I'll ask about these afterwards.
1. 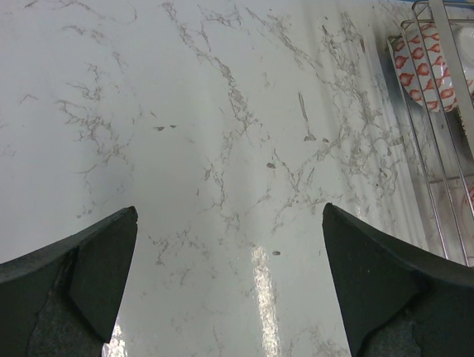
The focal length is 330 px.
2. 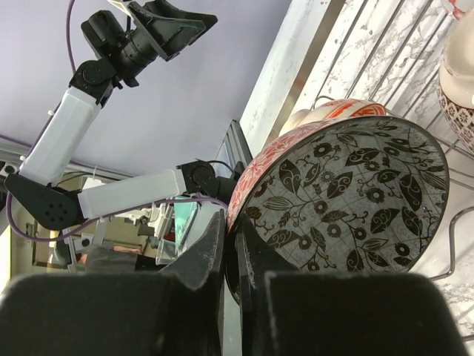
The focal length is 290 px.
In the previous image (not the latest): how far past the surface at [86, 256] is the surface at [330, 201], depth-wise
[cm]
27.7cm.
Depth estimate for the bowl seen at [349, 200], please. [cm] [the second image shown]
17.9cm.
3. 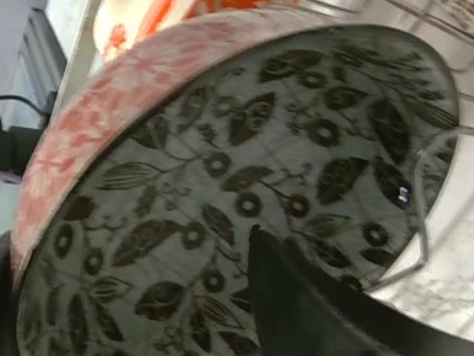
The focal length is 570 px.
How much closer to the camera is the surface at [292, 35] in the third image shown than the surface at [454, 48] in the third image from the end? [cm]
20.0cm.
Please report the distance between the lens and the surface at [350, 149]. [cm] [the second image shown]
16.4cm.
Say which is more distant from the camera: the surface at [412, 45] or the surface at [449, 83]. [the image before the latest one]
The surface at [412, 45].
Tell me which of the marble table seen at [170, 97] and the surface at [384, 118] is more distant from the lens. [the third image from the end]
The surface at [384, 118].
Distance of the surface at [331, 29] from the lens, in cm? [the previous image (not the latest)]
47.3cm.
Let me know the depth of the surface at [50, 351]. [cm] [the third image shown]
13.6cm.
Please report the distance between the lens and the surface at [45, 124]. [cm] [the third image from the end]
30.1cm.
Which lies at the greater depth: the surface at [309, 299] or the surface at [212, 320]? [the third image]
The surface at [212, 320].
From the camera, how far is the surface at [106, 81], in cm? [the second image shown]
52.9cm.
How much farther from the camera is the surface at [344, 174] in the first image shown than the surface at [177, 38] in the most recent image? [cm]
26.9cm.
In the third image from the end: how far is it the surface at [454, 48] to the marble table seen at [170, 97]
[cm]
29.1cm.
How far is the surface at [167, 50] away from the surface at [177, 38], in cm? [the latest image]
0.6cm.
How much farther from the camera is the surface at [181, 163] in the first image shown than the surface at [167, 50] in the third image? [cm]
21.8cm.
